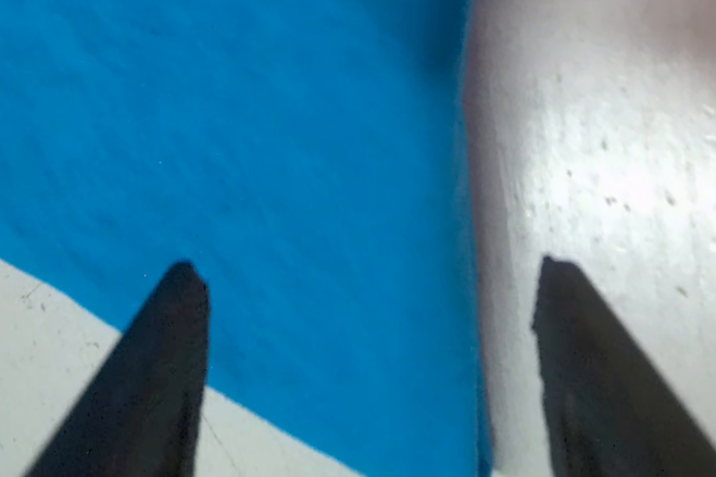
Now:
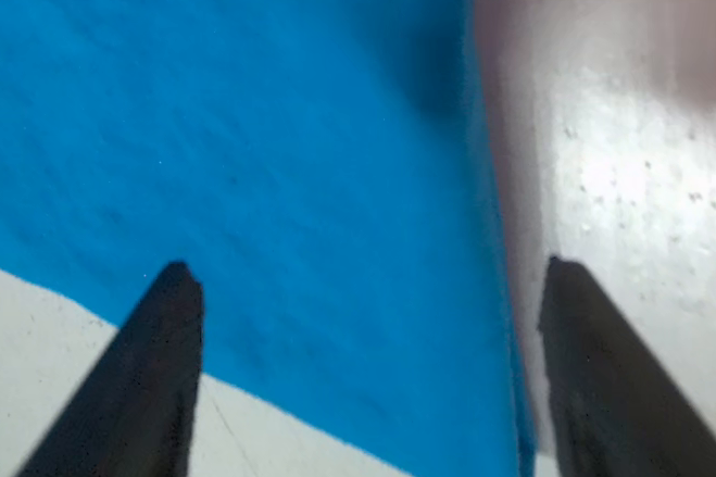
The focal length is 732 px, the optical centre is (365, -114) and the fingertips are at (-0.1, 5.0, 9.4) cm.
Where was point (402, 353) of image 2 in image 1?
[366, 357]
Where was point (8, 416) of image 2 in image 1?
[12, 440]
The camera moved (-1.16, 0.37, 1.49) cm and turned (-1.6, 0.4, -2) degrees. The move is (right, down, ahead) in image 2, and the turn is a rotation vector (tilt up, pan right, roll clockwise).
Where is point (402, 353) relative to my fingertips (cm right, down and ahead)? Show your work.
Same point in image 1: (366, 357)
Lens distortion: small
Without the rotation = (366, 357) rotated by (1.6, -0.4, 2) degrees = (345, 328)
Shift in x = 345 − 402 = -57 px
Pixels from centre = 345 − 365 = -20 px
Depth = (focal length × move right − pixels from centre × move ahead) ÷ shift = (732 × (-1.16) − (-20) × 1.49) ÷ (-57) = (-849.12 − (-29.8)) ÷ (-57) = -819.32 ÷ (-57) = 14.4 cm
Right of the camera ≈ 0.8 cm
Down from the camera ≈ 8.6 cm
From the fingertips = (right, down, depth) − fingertips = (0.8, 8.6, 14.4) − (-0.1, 5.0, 9.4) = (0.9, 3.6, 5.0) cm
Is that point where the fingertips would close? no
